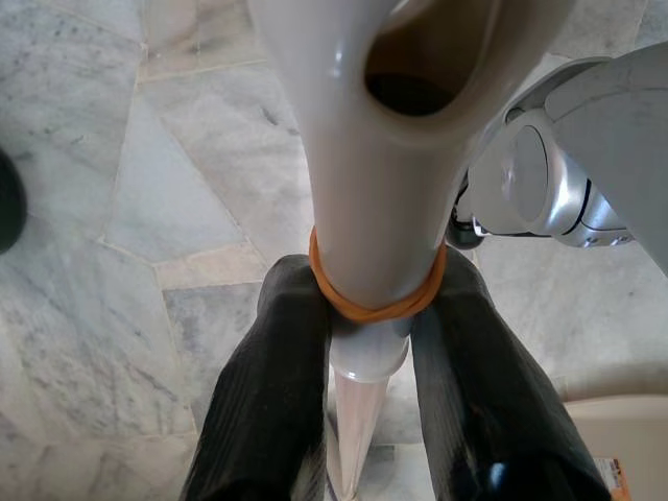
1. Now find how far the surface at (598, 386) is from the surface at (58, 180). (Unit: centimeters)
95.9 centimeters
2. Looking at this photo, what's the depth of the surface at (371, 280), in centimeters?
6.6 centimeters
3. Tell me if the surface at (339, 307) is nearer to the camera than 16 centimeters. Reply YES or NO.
YES
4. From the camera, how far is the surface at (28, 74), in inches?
25.6 inches
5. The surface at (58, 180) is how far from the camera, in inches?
27.5 inches
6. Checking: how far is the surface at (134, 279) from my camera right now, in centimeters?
74.0 centimeters
